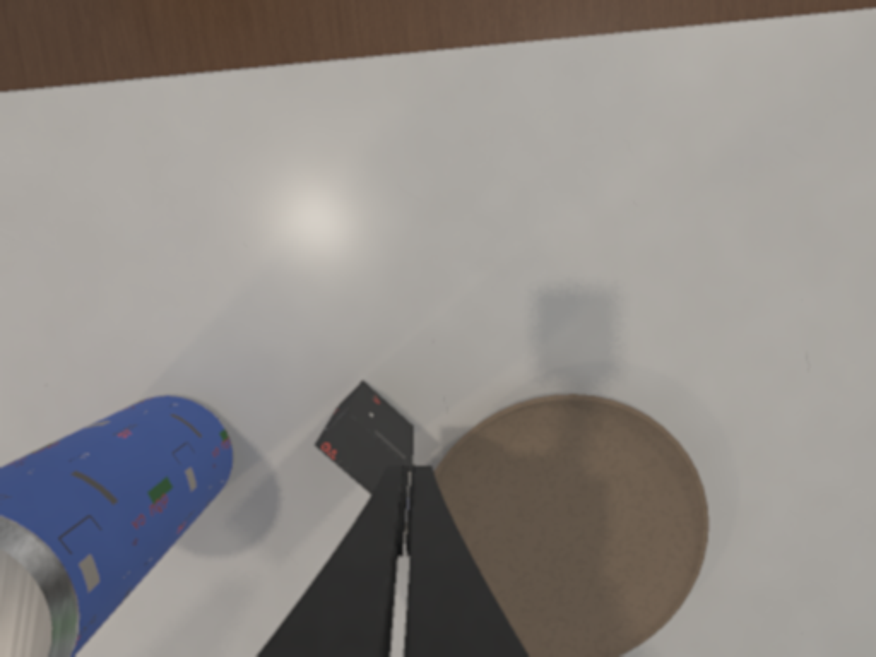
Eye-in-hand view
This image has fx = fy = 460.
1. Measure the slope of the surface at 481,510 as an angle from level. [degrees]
0 deg
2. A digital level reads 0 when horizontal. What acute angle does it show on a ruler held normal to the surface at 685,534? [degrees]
67 deg
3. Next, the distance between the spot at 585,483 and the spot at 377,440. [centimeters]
13.3 cm
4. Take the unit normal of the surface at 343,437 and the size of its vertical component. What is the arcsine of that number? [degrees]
90 deg
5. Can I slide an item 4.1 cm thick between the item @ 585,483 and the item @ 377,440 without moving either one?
nope
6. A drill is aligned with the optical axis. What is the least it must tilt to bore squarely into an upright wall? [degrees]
82 deg
